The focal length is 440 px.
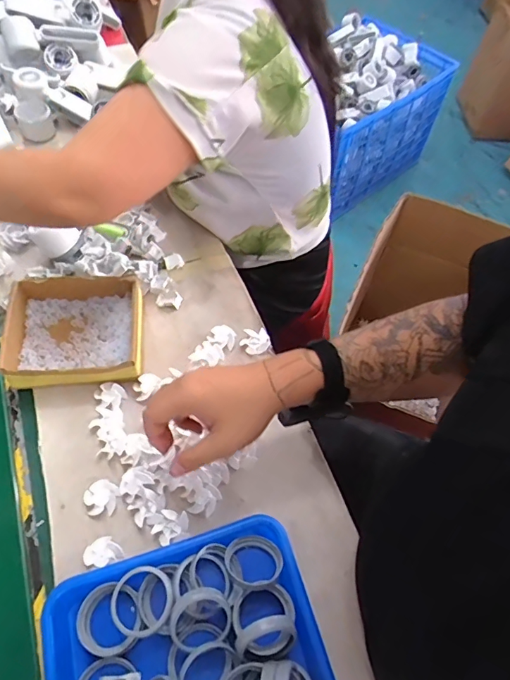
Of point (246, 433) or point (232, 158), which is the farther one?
point (232, 158)

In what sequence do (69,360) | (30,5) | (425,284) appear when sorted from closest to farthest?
(69,360) < (30,5) < (425,284)

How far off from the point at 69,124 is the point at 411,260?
1022 mm

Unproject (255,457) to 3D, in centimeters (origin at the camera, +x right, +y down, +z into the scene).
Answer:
(0.0, 14.2, 53.9)

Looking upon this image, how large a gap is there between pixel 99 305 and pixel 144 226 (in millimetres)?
162

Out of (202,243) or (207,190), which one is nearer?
(207,190)

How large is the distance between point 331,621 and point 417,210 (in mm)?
1053

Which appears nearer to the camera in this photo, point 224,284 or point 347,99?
point 224,284

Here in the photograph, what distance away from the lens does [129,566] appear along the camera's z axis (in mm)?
458

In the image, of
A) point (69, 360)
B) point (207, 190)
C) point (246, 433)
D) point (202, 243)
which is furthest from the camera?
point (202, 243)

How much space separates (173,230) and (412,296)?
101.4 cm

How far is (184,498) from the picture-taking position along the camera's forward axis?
512 mm

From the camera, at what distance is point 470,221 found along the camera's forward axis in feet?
3.972

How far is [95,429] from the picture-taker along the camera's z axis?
1.796 feet

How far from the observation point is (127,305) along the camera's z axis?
2.041 feet

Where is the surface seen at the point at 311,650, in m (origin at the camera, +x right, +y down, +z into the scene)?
(0.055, 0.306, 0.438)

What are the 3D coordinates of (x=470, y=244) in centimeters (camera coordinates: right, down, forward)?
(62.2, -27.5, 128.0)

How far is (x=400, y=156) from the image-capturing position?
2253mm

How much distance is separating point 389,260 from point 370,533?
3.307 ft

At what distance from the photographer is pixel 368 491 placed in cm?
61.9

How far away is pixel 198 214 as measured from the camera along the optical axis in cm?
72.6

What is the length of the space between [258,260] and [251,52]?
0.332m

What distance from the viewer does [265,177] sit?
66.5 centimetres
